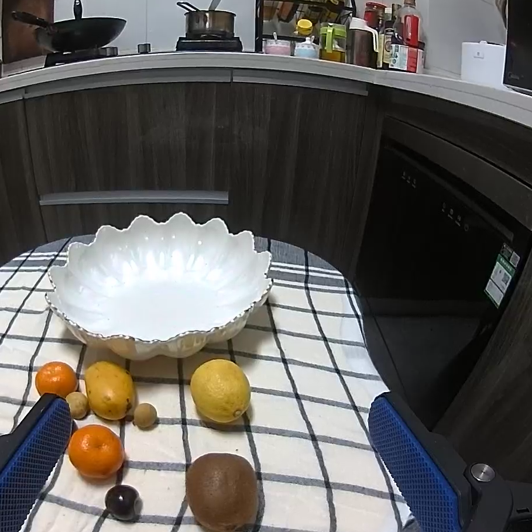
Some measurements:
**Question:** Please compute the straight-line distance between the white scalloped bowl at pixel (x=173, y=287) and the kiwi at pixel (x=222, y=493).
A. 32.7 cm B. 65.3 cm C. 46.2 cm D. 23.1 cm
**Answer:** A

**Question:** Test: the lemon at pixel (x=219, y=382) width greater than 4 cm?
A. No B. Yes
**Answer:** B

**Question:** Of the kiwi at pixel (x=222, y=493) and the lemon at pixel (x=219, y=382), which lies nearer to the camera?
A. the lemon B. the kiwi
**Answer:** B

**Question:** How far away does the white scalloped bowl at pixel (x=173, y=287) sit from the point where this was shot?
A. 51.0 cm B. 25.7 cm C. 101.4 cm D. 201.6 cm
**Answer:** A

